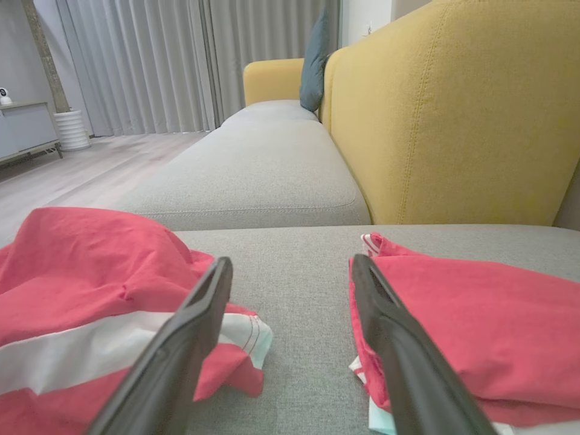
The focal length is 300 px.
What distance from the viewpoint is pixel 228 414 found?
0.557 feet

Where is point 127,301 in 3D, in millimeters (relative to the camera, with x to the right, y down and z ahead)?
(-96, 49, 170)

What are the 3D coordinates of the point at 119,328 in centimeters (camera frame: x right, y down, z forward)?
(-9.8, 6.4, 16.4)

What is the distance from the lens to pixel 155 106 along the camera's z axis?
361.2cm

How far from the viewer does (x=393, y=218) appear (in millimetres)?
560

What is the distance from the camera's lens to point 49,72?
2.882 metres

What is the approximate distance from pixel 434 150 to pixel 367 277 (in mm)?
453

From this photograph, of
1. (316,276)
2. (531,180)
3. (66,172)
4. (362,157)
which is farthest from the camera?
(66,172)

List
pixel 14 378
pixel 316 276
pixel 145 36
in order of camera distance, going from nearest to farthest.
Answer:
pixel 14 378
pixel 316 276
pixel 145 36

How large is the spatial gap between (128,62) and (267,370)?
4.130 meters

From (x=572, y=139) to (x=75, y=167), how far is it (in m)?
2.920

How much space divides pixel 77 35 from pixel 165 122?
4.092ft

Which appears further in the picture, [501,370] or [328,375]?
[328,375]

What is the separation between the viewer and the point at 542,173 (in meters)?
0.480

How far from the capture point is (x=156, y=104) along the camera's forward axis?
11.824 feet

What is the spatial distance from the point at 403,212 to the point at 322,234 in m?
0.219

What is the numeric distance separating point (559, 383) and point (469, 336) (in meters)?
0.048

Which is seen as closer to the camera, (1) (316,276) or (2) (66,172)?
(1) (316,276)

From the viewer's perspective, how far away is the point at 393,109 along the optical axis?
52.1cm

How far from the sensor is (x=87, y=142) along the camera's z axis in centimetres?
315.6

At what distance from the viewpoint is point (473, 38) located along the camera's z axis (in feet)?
1.376

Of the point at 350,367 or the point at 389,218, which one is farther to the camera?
the point at 389,218

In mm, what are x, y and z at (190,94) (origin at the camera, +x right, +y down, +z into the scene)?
(-1152, -1419, 3546)
